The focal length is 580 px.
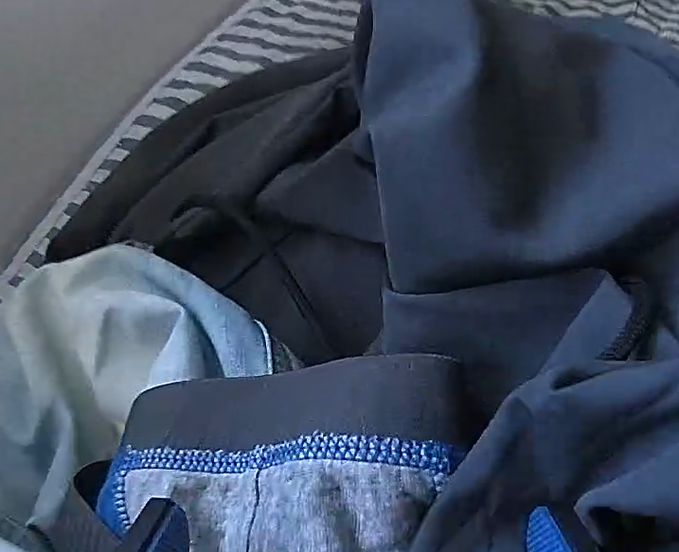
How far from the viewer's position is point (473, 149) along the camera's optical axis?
0.162 meters

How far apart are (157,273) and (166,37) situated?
353 millimetres

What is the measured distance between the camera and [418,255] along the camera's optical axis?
16.7 cm

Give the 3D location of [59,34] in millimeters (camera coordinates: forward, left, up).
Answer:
(409, 222, 201)

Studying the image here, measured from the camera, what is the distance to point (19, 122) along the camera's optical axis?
1.313 feet

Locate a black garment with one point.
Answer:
(276, 208)

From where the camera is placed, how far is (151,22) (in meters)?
0.462

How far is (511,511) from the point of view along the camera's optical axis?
0.113 meters

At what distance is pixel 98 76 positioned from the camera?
0.437 metres

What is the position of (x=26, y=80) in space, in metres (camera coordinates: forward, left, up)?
(0.399, 0.243, 0.162)

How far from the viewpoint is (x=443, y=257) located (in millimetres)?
166

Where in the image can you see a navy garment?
[589, 266]

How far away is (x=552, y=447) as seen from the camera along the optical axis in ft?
0.373
